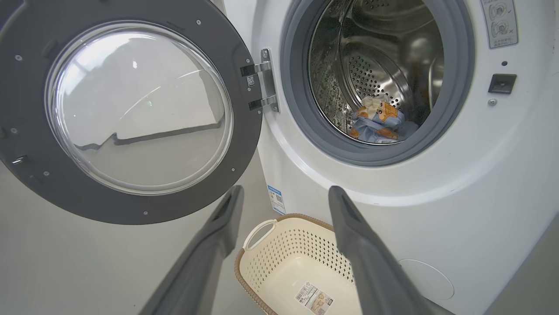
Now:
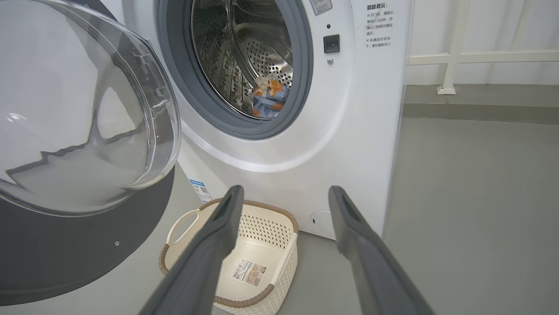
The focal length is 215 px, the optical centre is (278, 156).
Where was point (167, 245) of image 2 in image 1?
[242, 249]
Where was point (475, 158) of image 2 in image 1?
out of view
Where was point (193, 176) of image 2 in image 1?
[271, 182]
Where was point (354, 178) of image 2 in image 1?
[479, 240]
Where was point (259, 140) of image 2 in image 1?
[359, 166]
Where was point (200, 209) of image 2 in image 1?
[277, 220]
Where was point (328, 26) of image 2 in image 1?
[504, 63]
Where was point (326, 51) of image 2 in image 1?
[490, 91]
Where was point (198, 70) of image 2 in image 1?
[306, 82]
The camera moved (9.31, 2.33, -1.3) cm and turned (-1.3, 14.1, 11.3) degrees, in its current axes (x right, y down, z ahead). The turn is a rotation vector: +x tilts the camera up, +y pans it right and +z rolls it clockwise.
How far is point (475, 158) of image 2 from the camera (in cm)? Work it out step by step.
Match in image 1: out of view, so can't triangulate
Estimated depth ~ 68.8 cm
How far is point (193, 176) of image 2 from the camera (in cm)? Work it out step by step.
Match in image 1: (271, 182)
Lens distortion: small
With the camera's turn undone = (271, 182) rotated by (1.3, -14.1, -11.3) degrees = (222, 184)
Parallax in x = 222 - 193 = 29 px
Pixels from centre = 222 - 278 = -56 px
Depth = (focal length * move right - pixels from centre * move ahead) / parallax = (215 * 9.31 - (-56) * (-1.3)) / 29 = (2001.65 - 72.8) / 29 = 1928.85 / 29 = 66.5 cm
